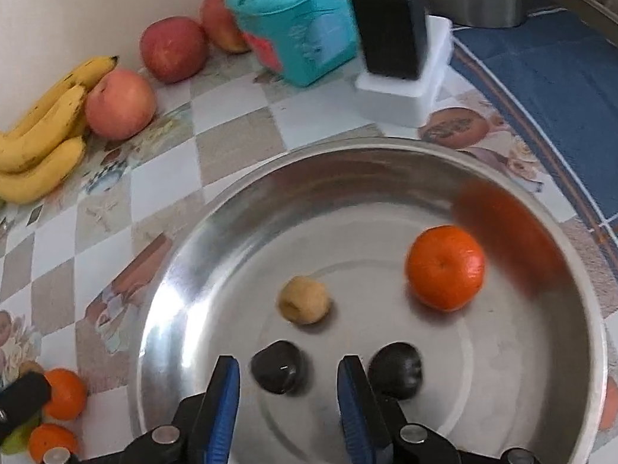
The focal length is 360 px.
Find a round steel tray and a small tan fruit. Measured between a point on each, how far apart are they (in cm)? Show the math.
Round steel tray: at (227, 233), depth ≈ 20.8 cm
Small tan fruit: at (303, 301), depth ≈ 17.5 cm
Gap in the image plane ≈ 5.6 cm
Depth gap = 20.8 - 17.5 = 3.3 cm
Distance = √(gap in the image plane² + depth gap²) = √(5.6² + 3.3²) = 6.5 cm
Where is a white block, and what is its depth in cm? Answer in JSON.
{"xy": [402, 99], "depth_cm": 20.6}
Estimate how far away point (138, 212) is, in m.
0.269
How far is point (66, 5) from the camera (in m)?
0.275
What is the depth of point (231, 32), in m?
0.293
